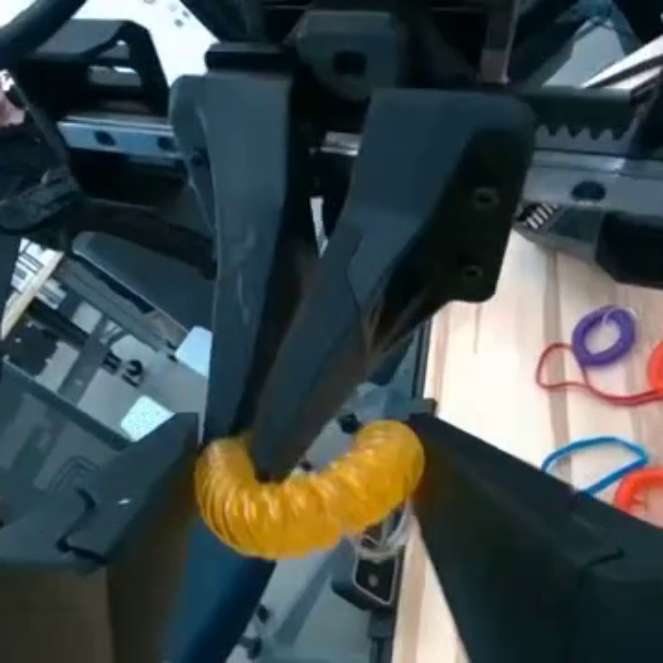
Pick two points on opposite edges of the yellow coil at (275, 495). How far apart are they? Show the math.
Actual span ≈ 3.4 cm
Endpoints: (199, 503), (417, 482)
Span in the image = √((417 - 199)² + (503 - 482)²) = 219 px
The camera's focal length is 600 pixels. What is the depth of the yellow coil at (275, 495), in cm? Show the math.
Distance = focal length · actual span / span in the image = 600 · 3.4 / 219 = 9.3 cm
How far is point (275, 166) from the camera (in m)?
0.119
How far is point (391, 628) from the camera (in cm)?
45.9
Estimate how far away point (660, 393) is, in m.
0.414
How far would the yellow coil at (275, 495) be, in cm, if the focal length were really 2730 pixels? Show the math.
Distance = focal length · actual span / span in the image = 2730 · 3.4 / 219 = 42.4 cm
